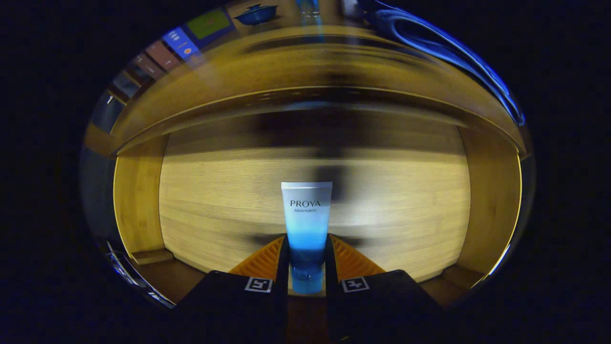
Prompt: Give the depth of pixel (x=423, y=241) relative to the camera. (Unit: centimeters) Roughly is fine.
Response: 12 centimeters

Prompt: What's the camera depth reading for pixel (x=419, y=166) in centimeters? Roughly is fine.
Response: 11 centimeters

Prompt: Between pixel (x=423, y=241) and pixel (x=406, y=164), how far is it in centimeters? Roughly is fine.
Response: 10 centimeters

Prompt: How far is pixel (x=406, y=164) from me, looking through this camera in centimeters? Roughly is fine.
Response: 12 centimeters

